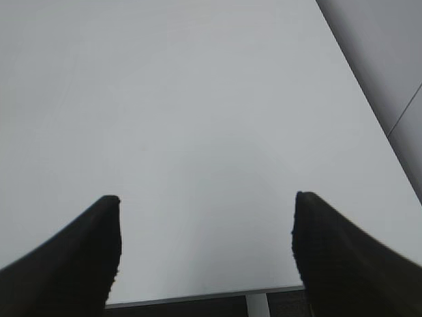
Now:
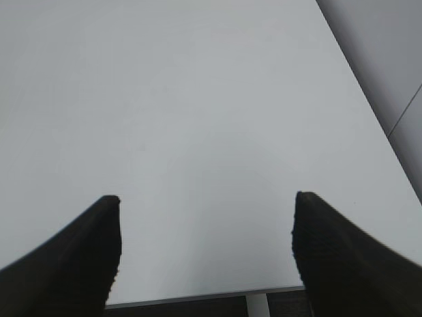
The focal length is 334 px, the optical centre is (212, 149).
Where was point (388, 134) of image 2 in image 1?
[388, 133]
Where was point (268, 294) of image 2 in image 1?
[268, 294]
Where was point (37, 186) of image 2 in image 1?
[37, 187]
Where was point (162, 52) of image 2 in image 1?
[162, 53]
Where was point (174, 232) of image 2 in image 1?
[174, 232]
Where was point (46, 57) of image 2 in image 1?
[46, 58]
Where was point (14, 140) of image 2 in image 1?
[15, 141]
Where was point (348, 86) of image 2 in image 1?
[347, 86]
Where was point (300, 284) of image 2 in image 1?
[300, 284]
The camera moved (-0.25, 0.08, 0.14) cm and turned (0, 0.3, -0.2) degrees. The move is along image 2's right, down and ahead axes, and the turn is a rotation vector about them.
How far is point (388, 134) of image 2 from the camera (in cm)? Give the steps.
Match in image 1: (388, 133)
Lens distortion: small
Without the rotation = (388, 133) rotated by (0, -0.3, 0.2) degrees = (386, 134)
Disparity in x = 386 - 388 = -2 px, too small to triangulate
Depth ≈ 46.6 cm
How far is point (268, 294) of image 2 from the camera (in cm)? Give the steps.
Match in image 1: (268, 294)
Lens distortion: small
Without the rotation = (268, 294) rotated by (0, -0.3, 0.2) degrees = (266, 294)
Disparity in x = 266 - 268 = -2 px, too small to triangulate
Depth ≈ 36.5 cm
